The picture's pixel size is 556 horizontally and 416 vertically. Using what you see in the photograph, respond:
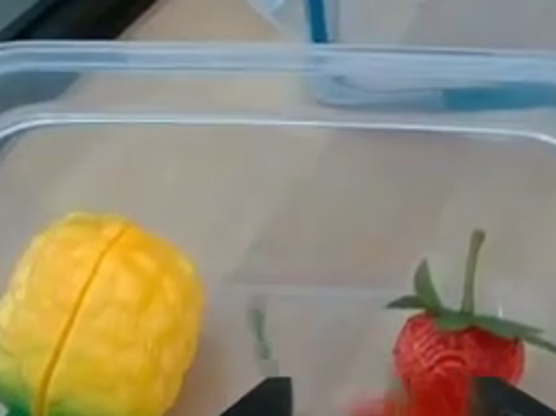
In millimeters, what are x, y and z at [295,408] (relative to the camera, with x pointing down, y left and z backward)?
(54, -5, -185)

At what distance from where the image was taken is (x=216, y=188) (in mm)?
236

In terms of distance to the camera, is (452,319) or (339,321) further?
(339,321)

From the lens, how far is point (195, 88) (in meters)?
0.268

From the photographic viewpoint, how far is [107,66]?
176mm

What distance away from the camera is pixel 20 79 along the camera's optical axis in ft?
0.587

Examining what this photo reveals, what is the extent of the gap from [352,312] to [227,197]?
5.9cm

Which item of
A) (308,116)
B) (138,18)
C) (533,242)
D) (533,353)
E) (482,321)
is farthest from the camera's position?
(138,18)

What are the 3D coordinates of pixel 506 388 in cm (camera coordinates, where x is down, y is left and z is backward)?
(2.5, -3.2, -9.5)

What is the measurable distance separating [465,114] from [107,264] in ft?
0.464

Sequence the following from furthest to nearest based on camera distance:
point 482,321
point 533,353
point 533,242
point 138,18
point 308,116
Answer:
point 138,18 → point 308,116 → point 533,242 → point 533,353 → point 482,321

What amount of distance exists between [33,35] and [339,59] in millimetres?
139

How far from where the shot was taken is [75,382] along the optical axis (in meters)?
0.153

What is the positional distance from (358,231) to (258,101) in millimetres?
68

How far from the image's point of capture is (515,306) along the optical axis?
0.661 feet

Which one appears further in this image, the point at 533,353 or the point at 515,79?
the point at 533,353

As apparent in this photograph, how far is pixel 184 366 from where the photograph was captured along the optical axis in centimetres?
17.2

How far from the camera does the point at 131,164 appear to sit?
24.5 cm

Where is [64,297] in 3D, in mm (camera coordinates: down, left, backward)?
(20, 47, -159)

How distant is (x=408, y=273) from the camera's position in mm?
210

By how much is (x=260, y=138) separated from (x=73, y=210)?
6.7 cm

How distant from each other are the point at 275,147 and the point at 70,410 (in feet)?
0.399

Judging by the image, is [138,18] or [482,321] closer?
[482,321]
